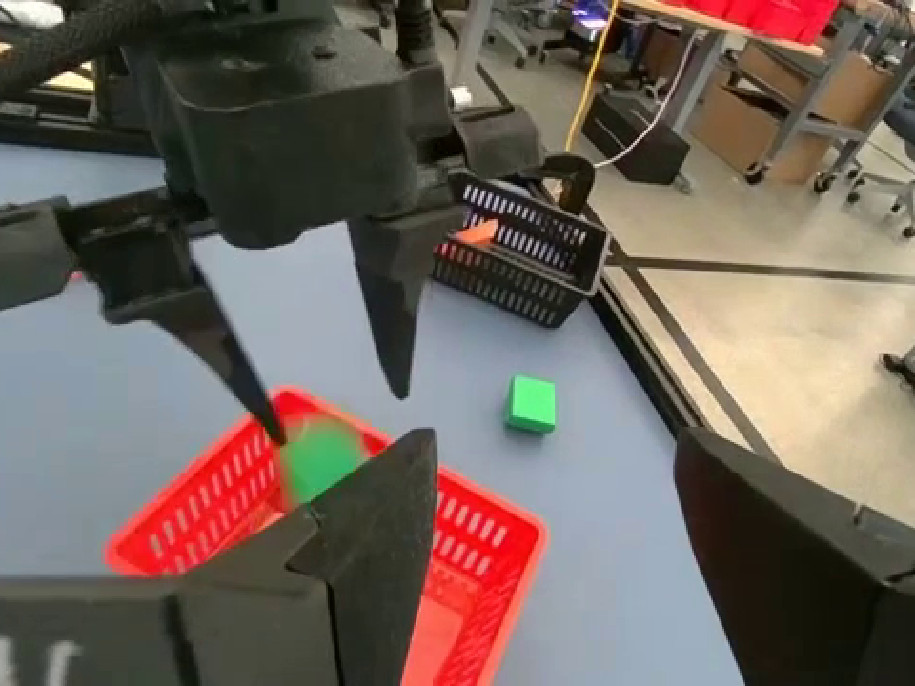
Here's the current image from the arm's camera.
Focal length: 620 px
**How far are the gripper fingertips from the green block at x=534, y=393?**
I'd put it at 11.7 in.

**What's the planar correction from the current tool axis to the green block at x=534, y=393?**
It's 0.6 in right and 4.5 in down.

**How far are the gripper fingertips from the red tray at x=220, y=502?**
I'd put it at 8.9 in.

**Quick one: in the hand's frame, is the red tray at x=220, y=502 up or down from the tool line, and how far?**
It's 4.4 in down.

